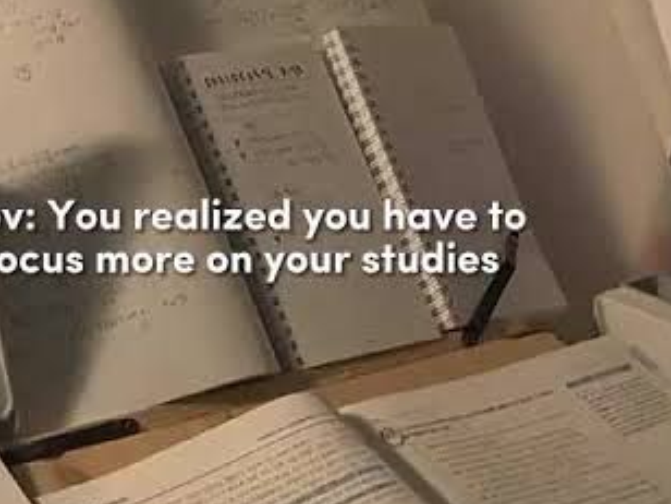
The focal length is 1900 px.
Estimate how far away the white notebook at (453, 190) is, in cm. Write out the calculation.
Opposite edges: (379, 24), (504, 324)
Actual span ≈ 21.0 cm
Apparent span = √((504 - 379)² + (324 - 24)²) = 325 px
Depth = focal length × actual span / apparent span = 1900 × 21.0 / 325 = 122.8 cm
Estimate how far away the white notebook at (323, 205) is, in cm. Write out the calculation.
Opposite edges: (238, 49), (366, 356)
Actual span ≈ 20.4 cm
Apparent span = √((366 - 238)² + (356 - 49)²) = 333 px
Depth = focal length × actual span / apparent span = 1900 × 20.4 / 333 = 116.4 cm
